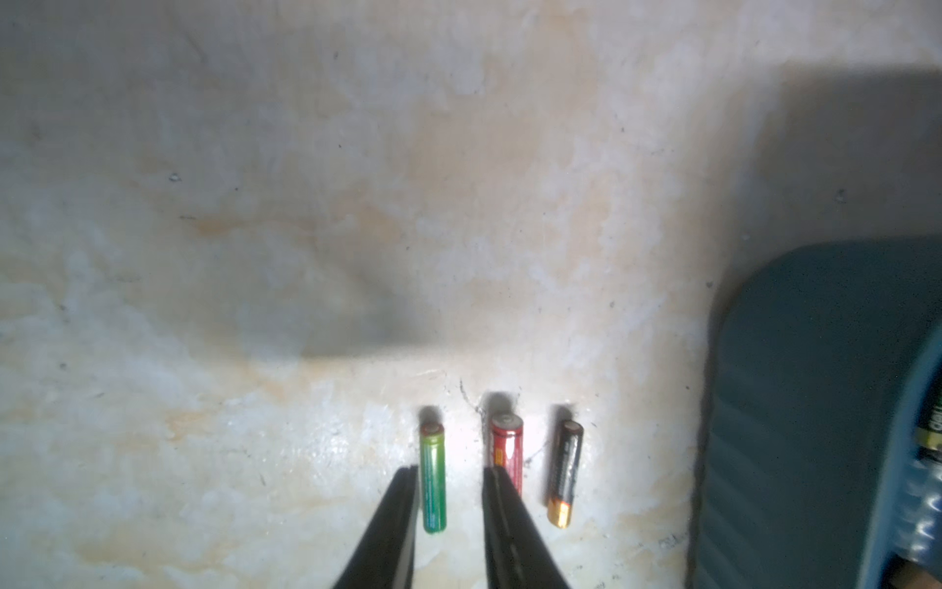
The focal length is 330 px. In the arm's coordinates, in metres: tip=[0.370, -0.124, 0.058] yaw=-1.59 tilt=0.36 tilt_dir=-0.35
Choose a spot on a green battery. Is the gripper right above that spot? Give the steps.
Green battery: pixel (433, 480)
Spot straight below the gripper: (447, 411)
Gap right in the image ≈ -0.007 m
Gap up in the image ≈ -0.023 m
Image right, in the arm's axes = (cos(yaw), sin(yaw)) = (cos(-1.59), sin(-1.59)) = (-0.019, -1.000)
Image up, in the arm's axes = (-sin(yaw), cos(yaw)) = (1.000, -0.019)
Move = gap right × image right + gap up × image up = -0.007 × (-0.019, -1.000) + (-0.023) × (1.000, -0.019) = (-0.023, 0.007) m
Target = tip + move = (0.370, -0.124) + (-0.023, 0.007) = (0.347, -0.117) m
Length of the move = √((-0.023)² + 0.007²) = 0.024 m
Lined up (within 0.02 m)? 0.024 ≥ 0.02, so no
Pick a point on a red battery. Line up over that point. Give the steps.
Red battery: pixel (508, 441)
Spot straight below the gripper: (447, 411)
Gap right in the image ≈ 0.022 m
Gap up in the image ≈ -0.007 m
Image right, in the arm's axes = (cos(yaw), sin(yaw)) = (cos(-1.59), sin(-1.59)) = (-0.019, -1.000)
Image up, in the arm's axes = (-sin(yaw), cos(yaw)) = (1.000, -0.019)
Move = gap right × image right + gap up × image up = 0.022 × (-0.019, -1.000) + (-0.007) × (1.000, -0.019) = (-0.007, -0.022) m
Target = tip + move = (0.370, -0.124) + (-0.007, -0.022) = (0.363, -0.146) m
Length of the move = √((-0.007)² + (-0.022)²) = 0.023 m
Lined up before the move (within 0.02 m)? 0.023 ≥ 0.02, so no
